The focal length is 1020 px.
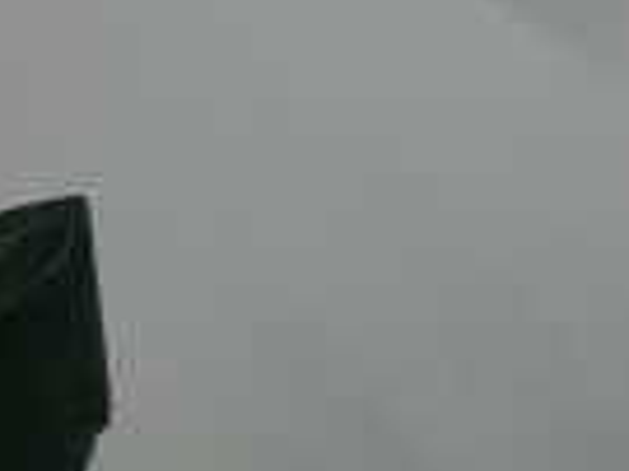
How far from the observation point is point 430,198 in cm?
21.8

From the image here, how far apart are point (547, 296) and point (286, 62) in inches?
3.61

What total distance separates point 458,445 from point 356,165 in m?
0.071

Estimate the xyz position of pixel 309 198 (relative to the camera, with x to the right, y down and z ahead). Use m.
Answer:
(0.000, -0.008, 0.223)

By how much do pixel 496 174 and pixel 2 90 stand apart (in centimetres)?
12.1

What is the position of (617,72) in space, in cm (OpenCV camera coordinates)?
(7.2, -3.9, 23.3)

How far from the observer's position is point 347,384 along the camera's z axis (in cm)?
19.3

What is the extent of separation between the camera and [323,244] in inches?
8.44

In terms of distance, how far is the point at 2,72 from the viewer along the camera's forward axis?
0.260m

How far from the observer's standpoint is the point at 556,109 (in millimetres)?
229

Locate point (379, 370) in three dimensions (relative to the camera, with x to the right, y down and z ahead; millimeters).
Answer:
(13, 25, 194)

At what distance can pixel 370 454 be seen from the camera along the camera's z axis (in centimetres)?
18.4

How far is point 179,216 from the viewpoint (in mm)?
225

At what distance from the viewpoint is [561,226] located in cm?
20.8

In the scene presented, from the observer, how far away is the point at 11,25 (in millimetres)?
272

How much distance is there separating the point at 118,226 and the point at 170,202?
1.2 centimetres

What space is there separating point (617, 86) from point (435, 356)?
0.274 feet

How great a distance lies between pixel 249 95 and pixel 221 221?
0.038 metres
